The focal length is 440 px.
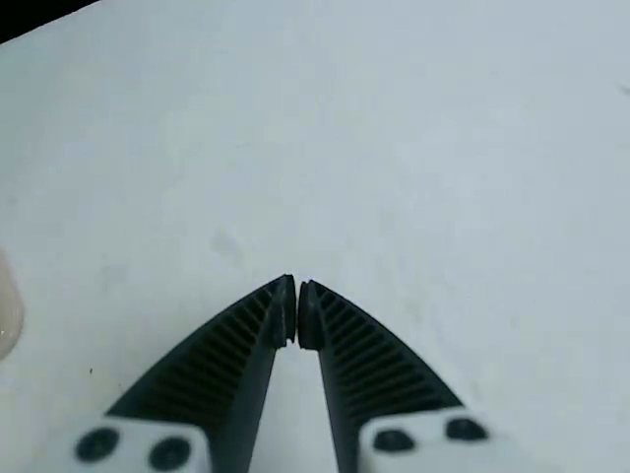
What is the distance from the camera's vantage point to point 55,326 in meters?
0.22

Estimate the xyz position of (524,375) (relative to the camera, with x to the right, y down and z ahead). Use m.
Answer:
(0.078, 0.054, 0.174)

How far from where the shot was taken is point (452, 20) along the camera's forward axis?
252 millimetres

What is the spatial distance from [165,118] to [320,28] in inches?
4.22

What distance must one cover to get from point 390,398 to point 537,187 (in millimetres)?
152

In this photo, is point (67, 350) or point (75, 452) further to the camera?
point (67, 350)

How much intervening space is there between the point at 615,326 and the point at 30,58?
38.2cm

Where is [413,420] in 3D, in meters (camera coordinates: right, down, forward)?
(0.016, 0.033, 0.080)

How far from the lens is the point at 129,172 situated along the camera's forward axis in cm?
25.2

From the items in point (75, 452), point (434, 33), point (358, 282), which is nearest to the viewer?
point (75, 452)

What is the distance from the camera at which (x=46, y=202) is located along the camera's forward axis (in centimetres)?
25.5

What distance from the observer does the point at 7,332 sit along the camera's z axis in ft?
0.71

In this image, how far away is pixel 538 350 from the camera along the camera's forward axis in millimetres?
176

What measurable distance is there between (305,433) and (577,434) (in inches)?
4.02

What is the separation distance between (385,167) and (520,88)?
80 millimetres

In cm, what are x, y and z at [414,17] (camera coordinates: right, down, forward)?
(5.2, -12.7, 25.8)

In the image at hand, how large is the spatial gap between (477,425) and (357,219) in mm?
142

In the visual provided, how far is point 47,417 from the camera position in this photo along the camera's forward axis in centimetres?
20.4

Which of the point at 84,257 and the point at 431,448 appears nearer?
the point at 431,448

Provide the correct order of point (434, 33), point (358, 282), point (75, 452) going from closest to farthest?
point (75, 452) → point (358, 282) → point (434, 33)

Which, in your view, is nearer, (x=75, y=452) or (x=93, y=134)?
(x=75, y=452)

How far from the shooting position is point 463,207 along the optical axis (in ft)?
0.68

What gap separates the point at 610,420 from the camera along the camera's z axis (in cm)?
16.3
